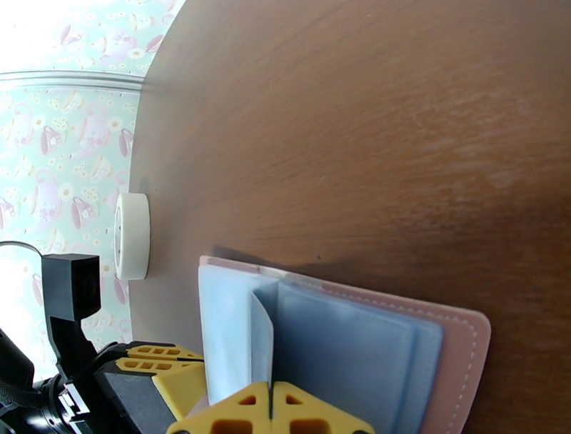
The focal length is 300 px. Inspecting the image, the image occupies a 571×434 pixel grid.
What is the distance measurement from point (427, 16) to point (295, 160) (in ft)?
0.26

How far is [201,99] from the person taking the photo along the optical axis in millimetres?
216

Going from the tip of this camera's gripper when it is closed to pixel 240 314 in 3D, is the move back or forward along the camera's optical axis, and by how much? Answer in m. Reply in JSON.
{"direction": "forward", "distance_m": 0.045}

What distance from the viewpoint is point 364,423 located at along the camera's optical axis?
0.206 ft

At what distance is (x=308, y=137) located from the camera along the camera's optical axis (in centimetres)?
11.5

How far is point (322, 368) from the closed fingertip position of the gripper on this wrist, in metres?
0.02

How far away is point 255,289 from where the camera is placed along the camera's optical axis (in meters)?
0.13

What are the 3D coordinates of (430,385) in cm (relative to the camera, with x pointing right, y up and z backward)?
(4.1, -4.1, -6.7)

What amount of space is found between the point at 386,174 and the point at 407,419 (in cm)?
7.5

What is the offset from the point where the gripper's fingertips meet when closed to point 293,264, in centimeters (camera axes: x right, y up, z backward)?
(0.3, 3.7, -3.1)

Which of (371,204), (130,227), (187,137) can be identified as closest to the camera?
(371,204)

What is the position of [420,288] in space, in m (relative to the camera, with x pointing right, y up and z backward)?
(0.039, -0.014, -0.076)

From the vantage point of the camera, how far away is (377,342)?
0.270 feet

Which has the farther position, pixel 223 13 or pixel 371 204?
pixel 223 13

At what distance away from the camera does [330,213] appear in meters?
0.11

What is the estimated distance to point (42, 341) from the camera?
0.43 meters

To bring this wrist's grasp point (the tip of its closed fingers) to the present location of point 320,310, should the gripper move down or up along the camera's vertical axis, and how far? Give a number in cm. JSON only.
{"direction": "up", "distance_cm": 2.3}

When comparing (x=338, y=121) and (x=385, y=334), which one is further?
(x=338, y=121)

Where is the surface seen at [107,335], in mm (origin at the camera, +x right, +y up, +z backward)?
(-360, -206, -521)

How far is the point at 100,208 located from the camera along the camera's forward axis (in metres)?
0.53

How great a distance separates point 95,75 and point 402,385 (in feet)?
2.32

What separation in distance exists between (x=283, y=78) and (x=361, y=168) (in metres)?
0.07

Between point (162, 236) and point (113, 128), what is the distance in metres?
0.41

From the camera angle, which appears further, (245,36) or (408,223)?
(245,36)

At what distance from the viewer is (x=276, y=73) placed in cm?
13.4

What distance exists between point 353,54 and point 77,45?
0.58m

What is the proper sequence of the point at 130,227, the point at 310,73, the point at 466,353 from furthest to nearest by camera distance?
the point at 130,227 → the point at 310,73 → the point at 466,353
